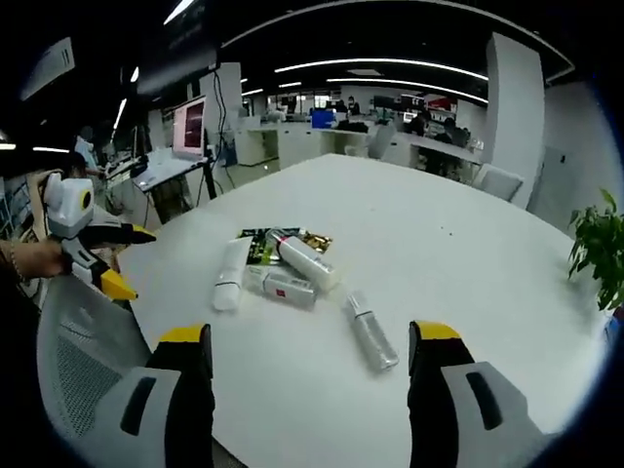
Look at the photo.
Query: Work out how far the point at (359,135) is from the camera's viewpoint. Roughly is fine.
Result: It's roughly 232 cm from the lens.
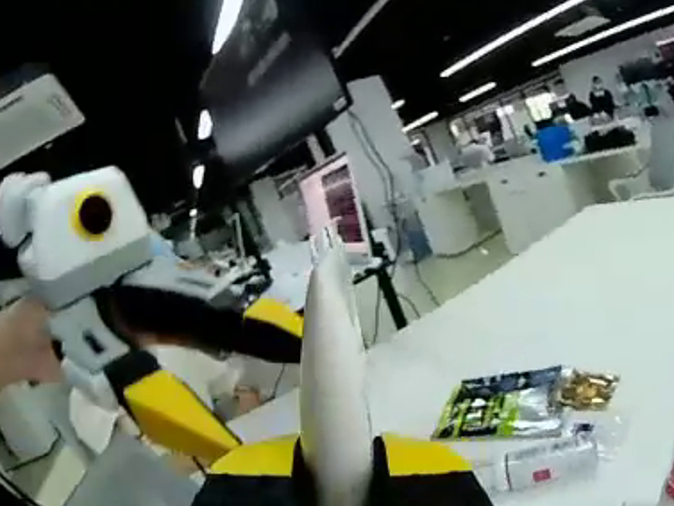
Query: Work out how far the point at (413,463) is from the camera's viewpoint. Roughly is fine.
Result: It's roughly 8 cm from the lens.
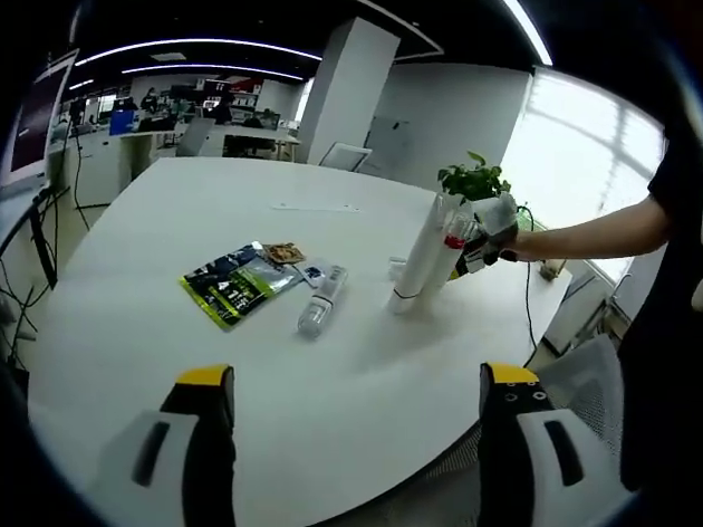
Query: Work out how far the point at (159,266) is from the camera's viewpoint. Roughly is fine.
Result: It's roughly 27 cm from the lens.
